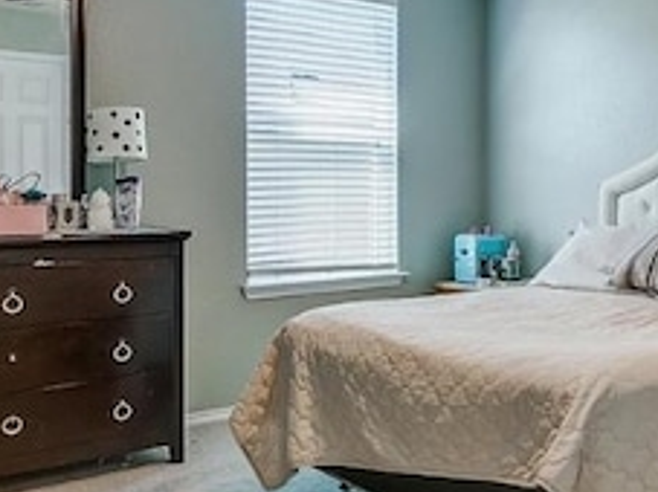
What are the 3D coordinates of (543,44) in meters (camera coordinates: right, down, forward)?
(1.19, -1.11, 4.71)

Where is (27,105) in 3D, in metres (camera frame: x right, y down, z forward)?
(-1.21, -0.59, 3.75)

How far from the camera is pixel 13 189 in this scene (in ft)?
12.1

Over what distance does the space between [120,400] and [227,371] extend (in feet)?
2.88

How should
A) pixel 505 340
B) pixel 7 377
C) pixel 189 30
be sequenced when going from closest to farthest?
1. pixel 505 340
2. pixel 7 377
3. pixel 189 30

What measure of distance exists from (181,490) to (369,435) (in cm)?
100

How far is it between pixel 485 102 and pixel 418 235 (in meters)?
0.90

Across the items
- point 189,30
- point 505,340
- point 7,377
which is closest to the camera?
point 505,340

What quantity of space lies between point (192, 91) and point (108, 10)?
52cm

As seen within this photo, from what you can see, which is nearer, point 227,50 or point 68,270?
point 68,270

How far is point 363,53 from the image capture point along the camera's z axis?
4738mm

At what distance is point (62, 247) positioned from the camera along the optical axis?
135 inches

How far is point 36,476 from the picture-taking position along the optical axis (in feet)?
11.7

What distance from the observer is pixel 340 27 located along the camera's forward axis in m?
4.64

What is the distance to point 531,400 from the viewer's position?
6.97 ft

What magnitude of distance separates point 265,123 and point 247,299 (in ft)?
2.87

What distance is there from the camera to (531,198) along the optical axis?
191 inches

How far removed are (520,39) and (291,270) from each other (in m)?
1.82

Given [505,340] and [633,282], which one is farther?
[633,282]

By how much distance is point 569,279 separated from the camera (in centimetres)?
372

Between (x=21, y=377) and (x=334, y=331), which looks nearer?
(x=334, y=331)

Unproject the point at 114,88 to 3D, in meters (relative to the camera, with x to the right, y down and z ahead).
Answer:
(-0.93, -0.71, 4.00)

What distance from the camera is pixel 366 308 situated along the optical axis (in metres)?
3.05
